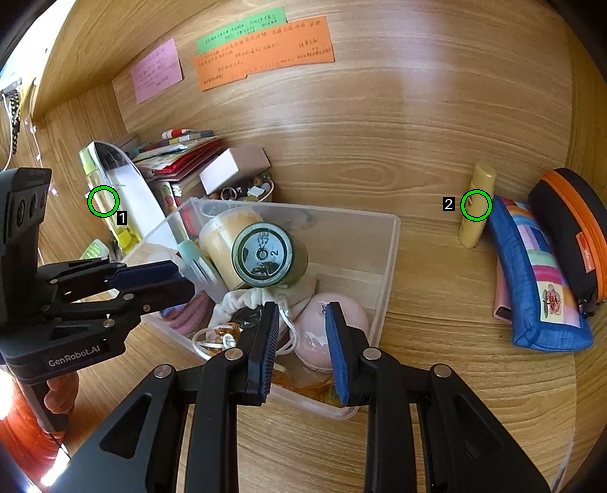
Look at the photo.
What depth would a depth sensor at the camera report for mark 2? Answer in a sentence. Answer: The z-distance from the camera to mark 2 is 19.8 cm.
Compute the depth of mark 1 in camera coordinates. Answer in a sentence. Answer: Measured from the camera, mark 1 is 28.2 cm away.
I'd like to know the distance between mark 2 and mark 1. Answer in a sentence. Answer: Taking depth into account, mark 2 and mark 1 are 53.0 cm apart.
